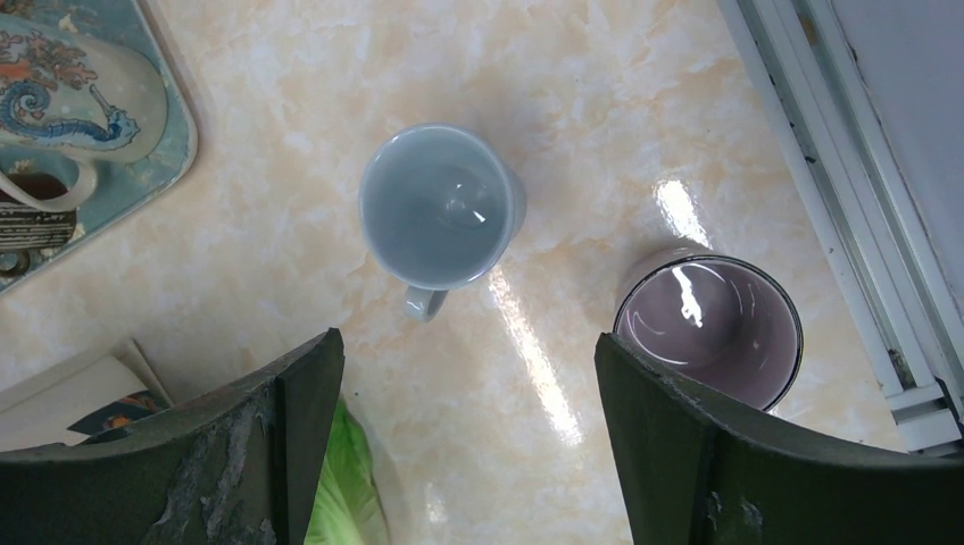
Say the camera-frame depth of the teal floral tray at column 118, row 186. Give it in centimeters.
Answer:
about 41.5 centimetres
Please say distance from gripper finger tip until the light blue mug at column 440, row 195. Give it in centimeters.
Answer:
about 19.4 centimetres
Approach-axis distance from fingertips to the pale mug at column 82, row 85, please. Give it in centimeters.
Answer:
about 23.2 centimetres
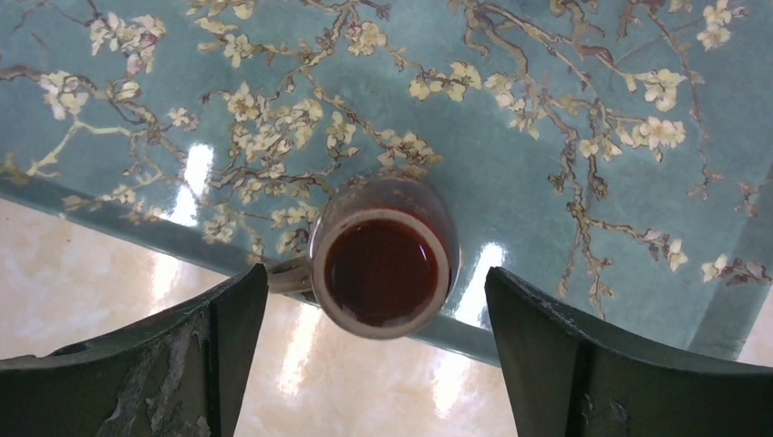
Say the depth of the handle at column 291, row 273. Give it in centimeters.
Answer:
about 17.5 centimetres
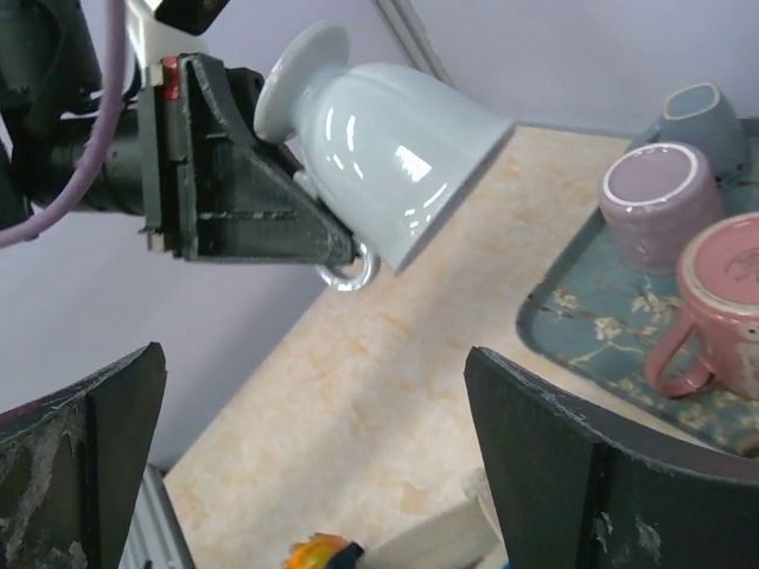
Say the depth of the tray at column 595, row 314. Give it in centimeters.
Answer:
about 48.1 centimetres
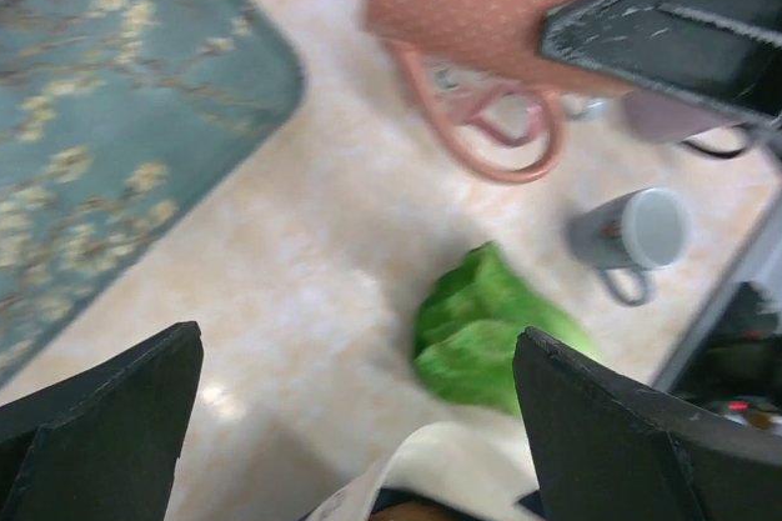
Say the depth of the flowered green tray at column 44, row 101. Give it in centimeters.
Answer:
about 39.2 centimetres
